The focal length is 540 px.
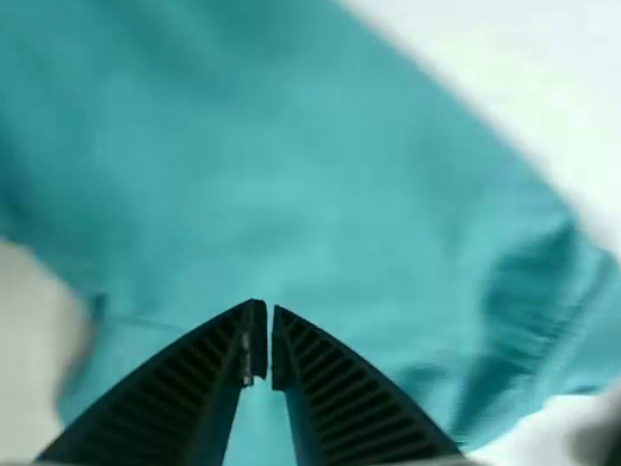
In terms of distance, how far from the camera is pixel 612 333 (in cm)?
21.6

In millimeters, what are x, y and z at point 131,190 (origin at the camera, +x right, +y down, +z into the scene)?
(-63, -15, 189)

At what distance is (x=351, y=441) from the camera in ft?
0.285

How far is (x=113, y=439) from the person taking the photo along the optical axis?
3.36 inches

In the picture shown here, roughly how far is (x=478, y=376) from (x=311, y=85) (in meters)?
0.131

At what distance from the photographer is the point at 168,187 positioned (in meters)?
0.190

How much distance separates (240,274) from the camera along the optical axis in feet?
0.658

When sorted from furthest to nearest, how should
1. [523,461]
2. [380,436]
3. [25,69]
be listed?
[523,461]
[25,69]
[380,436]

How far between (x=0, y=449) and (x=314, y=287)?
0.472ft

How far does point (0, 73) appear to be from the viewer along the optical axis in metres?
0.175

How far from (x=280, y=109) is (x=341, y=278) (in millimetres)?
66

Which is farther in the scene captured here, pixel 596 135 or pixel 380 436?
pixel 596 135

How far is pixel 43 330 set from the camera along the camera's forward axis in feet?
0.657

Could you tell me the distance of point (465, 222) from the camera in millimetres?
200

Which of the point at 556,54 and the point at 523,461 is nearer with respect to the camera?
the point at 556,54

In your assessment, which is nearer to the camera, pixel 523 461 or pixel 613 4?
pixel 613 4

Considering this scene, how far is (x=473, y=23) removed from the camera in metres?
0.182

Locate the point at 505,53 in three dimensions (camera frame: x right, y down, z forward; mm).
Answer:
(66, -61, 185)

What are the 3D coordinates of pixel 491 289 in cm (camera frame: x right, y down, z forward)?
(7.0, 2.2, 20.8)

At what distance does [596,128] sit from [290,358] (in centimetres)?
14.8

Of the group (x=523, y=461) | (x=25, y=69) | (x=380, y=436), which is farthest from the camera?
(x=523, y=461)

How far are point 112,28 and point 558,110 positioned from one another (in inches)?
6.03

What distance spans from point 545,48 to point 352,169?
76 millimetres
